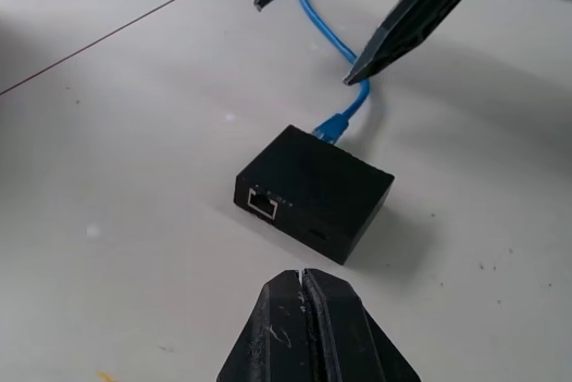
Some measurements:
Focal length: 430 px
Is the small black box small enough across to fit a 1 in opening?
no
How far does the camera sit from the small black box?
7.1 in
